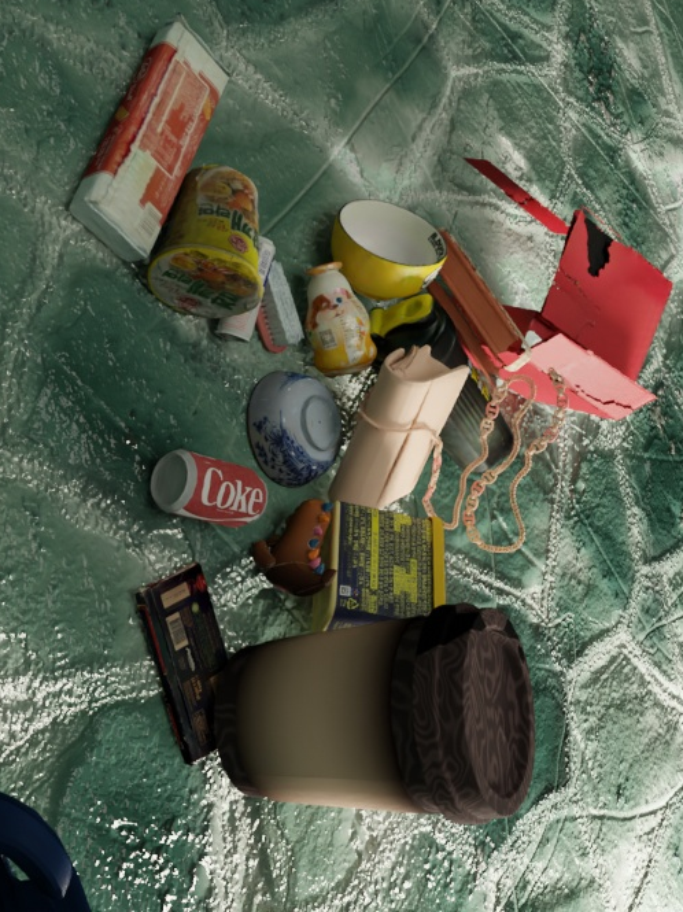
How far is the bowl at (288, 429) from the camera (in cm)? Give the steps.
Opposite edges: (293, 371), (293, 487)
Physical span ~ 10.8 cm
Apparent span = 487 - 371 = 116 px
Focal length ~ 1260 px
Distance from the camera = focal length * physical span / apparent span = 1260 * 10.8 / 116 = 117.3 cm
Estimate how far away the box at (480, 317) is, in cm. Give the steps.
Opposite edges: (441, 233), (520, 342)
Physical span ~ 14.1 cm
Apparent span = sqrt((520 - 441)**2 + (342 - 233)**2) = 135 px
Distance from the camera = focal length * physical span / apparent span = 1260 * 14.1 / 135 = 131.6 cm
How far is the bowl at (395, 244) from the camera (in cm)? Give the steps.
Opposite edges: (331, 250), (446, 250)
Physical span ~ 11.6 cm
Apparent span = 446 - 331 = 115 px
Distance from the camera = focal length * physical span / apparent span = 1260 * 11.6 / 115 = 127.1 cm
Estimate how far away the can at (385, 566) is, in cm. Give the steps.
Opposite edges: (312, 597), (445, 597)
Physical span ~ 12.2 cm
Apparent span = 445 - 312 = 133 px
Distance from the camera = focal length * physical span / apparent span = 1260 * 12.2 / 133 = 115.6 cm
